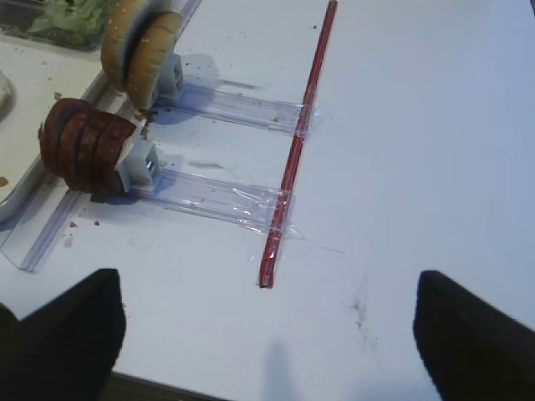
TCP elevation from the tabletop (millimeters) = 169
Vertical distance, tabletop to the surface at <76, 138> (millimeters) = 60
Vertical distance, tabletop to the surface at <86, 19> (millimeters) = 33
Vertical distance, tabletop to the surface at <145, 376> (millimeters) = 0
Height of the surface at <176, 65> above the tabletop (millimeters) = 35
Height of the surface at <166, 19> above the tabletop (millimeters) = 86
